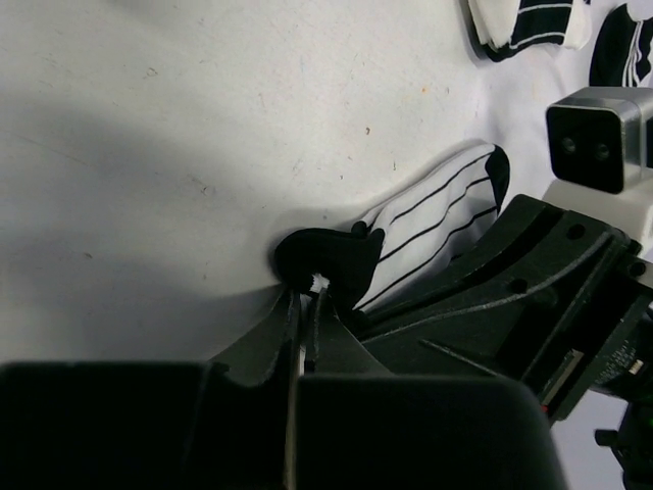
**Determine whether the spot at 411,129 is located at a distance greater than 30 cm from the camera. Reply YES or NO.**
NO

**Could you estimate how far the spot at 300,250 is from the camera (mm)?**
142 mm

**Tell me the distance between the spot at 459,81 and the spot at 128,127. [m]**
0.169 m

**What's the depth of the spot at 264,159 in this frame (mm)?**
130 mm

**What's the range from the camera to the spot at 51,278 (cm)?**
9.4 cm

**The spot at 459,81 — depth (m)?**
0.205 m

